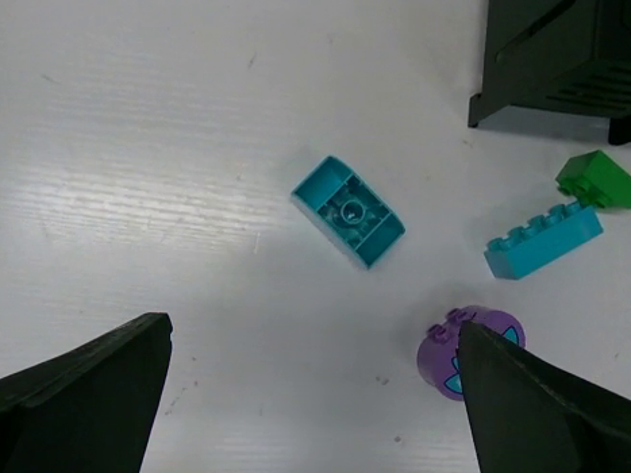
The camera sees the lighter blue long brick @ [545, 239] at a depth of 313 mm.
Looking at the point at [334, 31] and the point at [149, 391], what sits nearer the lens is the point at [149, 391].
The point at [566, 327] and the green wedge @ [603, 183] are 98 mm apart.
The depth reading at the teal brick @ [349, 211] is 294 mm.
